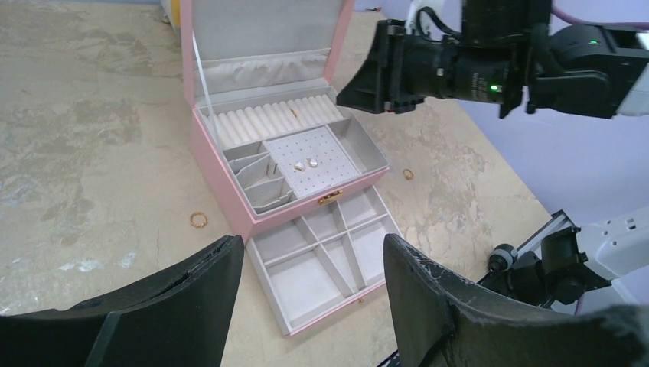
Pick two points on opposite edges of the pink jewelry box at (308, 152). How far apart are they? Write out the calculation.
True span ~ 24.7 cm
Endpoints: (204, 174), (371, 139)
Span in pixels = sqrt((371 - 204)**2 + (174 - 139)**2) = 171 px
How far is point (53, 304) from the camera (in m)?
0.319
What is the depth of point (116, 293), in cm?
8.0
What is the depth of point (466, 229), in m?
0.602
